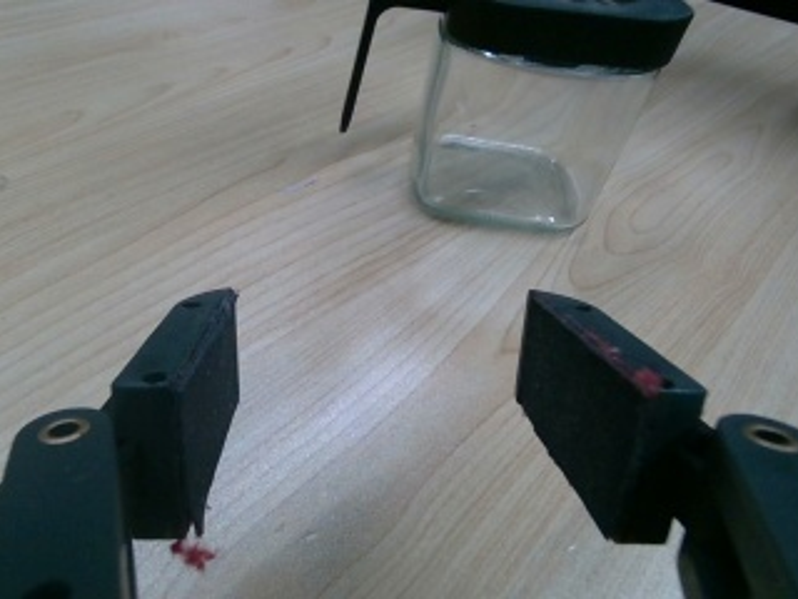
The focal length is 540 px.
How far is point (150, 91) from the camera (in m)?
0.279
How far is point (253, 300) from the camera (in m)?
0.179
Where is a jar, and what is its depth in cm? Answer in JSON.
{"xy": [509, 143], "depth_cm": 18.9}
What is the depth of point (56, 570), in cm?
4.6
